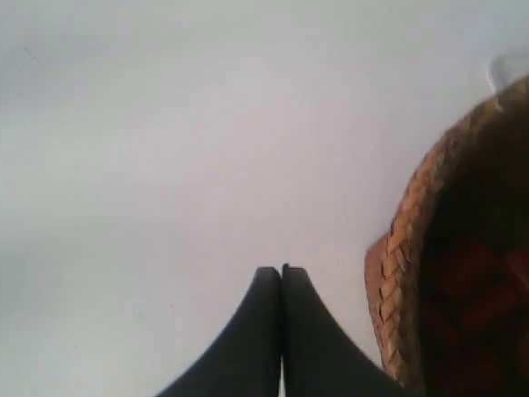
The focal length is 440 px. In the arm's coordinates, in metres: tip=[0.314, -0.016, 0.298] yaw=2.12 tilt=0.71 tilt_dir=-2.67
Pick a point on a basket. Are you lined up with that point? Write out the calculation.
Basket: at (484, 200)
Going straight down, the gripper lands at: (253, 331)
Offset right in the picture ~ 0.201 m
Offset up in the picture ~ 0.109 m
Picture right, in the arm's axes = (cos(yaw), sin(yaw)) = (cos(2.12), sin(2.12)) = (-0.522, 0.853)
Picture up, in the arm's axes = (-sin(yaw), cos(yaw)) = (-0.853, -0.522)
Move = offset right * picture right + offset up * picture up = 0.201 * (-0.522, 0.853) + 0.109 * (-0.853, -0.522) = (-0.198, 0.115) m
Target = tip + move = (0.314, -0.016) + (-0.198, 0.115) = (0.116, 0.099) m
Distance to move = sqrt((-0.198)**2 + 0.115**2) = 0.229 m
Lined up (within 0.02 m)? 0.229 >= 0.02, so no
